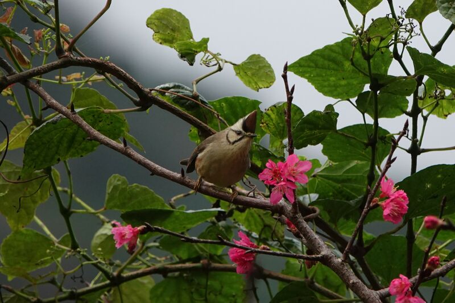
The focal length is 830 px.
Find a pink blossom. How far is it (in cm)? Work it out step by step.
Position in the image: (242, 254)
Opposite edges: (242, 232), (244, 273)
Size in the image = sqrt((244 - 242)^2 + (273 - 232)^2) = 41 px
Actual size: about 3.4 cm
Distance = focal length * actual size / size in the image = 830 * 3.4 / 41 = 68.8 cm
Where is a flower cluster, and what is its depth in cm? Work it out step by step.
Position in the image: (285, 177)
Opposite edges: (270, 194), (309, 161)
Size in the image = sqrt((309 - 270)^2 + (194 - 161)^2) = 51 px
Actual size: about 4.1 cm
Distance = focal length * actual size / size in the image = 830 * 4.1 / 51 = 66.7 cm
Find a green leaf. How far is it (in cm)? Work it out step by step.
Position in the image: (67, 138)
Opposite edges: (24, 156), (120, 117)
Size in the image = sqrt((120 - 24)^2 + (156 - 117)^2) = 104 px
Actual size: about 10.2 cm
Distance = focal length * actual size / size in the image = 830 * 10.2 / 104 = 81.4 cm
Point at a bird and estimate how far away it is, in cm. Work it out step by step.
Position in the image: (224, 154)
Opposite edges: (194, 187), (256, 113)
Size in the image = sqrt((256 - 194)^2 + (187 - 113)^2) = 97 px
Actual size: about 9.7 cm
Distance = focal length * actual size / size in the image = 830 * 9.7 / 97 = 83.0 cm
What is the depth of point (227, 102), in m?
0.919
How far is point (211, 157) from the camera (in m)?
0.843
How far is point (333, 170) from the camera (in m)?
0.900
